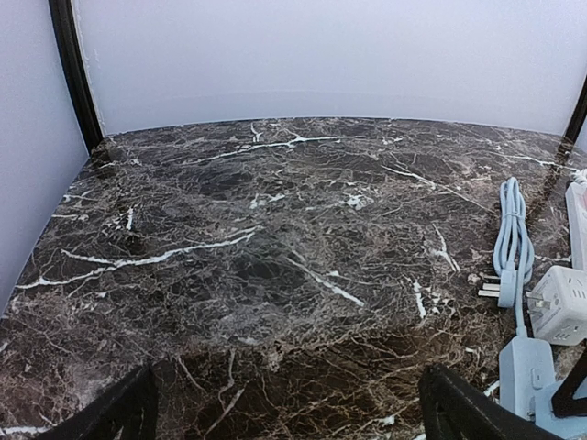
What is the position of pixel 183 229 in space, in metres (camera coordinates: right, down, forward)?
(-0.109, 0.009, 0.327)

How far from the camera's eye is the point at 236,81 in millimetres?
510

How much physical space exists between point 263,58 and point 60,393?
53.7 cm

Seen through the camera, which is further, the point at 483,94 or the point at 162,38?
the point at 483,94

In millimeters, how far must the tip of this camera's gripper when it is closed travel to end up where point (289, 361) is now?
138

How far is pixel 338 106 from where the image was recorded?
0.559 metres

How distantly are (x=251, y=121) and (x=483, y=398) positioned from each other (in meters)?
0.527

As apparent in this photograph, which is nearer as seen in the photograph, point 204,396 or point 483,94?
point 204,396

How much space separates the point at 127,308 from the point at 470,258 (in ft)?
1.125

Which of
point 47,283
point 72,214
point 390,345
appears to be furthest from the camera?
point 72,214

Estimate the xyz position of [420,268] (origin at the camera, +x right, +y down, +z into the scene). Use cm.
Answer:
(13.2, 4.6, 28.7)

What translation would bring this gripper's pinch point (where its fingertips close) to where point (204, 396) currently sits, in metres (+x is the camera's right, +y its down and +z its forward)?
(-0.061, 0.072, 0.105)

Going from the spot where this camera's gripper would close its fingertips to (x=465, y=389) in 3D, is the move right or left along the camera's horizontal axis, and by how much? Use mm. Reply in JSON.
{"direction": "right", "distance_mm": 46}

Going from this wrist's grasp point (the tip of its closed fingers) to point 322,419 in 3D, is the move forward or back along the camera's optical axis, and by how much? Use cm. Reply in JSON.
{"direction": "forward", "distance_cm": 9.4}

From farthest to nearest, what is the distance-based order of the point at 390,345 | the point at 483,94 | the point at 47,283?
the point at 483,94 > the point at 47,283 > the point at 390,345

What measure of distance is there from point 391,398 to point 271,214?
0.221 metres

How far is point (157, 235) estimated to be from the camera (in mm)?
319

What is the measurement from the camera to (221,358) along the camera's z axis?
0.221 meters

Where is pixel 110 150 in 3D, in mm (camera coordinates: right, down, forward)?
(-295, -118, 466)

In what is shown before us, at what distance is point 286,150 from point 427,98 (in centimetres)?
33.5

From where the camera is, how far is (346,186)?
385mm

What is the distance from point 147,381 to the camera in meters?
0.090

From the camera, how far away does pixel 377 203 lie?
360 mm

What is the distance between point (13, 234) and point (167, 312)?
27.8 cm

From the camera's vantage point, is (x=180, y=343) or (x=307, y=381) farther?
(x=180, y=343)

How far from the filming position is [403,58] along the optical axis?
0.501m

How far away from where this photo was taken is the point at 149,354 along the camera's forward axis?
0.220 m
